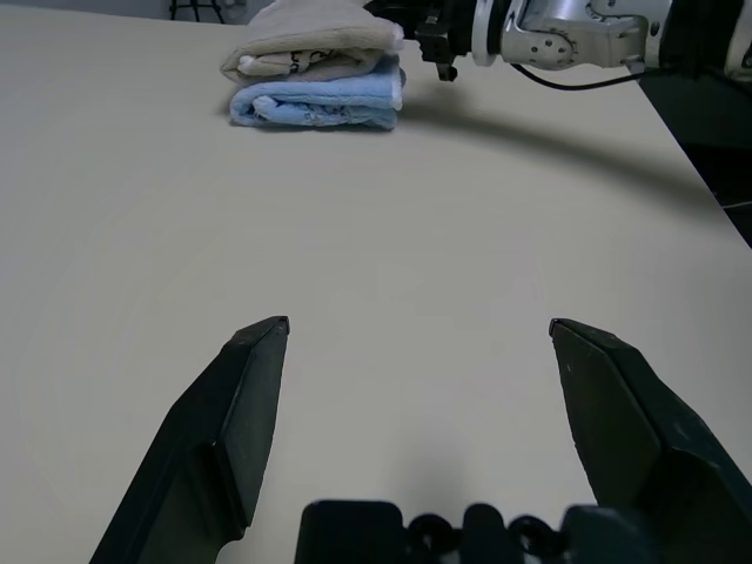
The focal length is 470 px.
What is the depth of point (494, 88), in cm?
53.9
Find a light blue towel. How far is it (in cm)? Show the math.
Location: (369, 99)
Endpoints: (237, 92), (401, 92)
Apparent size = 401 - 237 = 164 px
Actual size: about 14.7 cm
Depth = focal length * actual size / apparent size = 470 * 14.7 / 164 = 42.1 cm
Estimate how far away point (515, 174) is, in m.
0.382
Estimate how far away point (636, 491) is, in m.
0.077
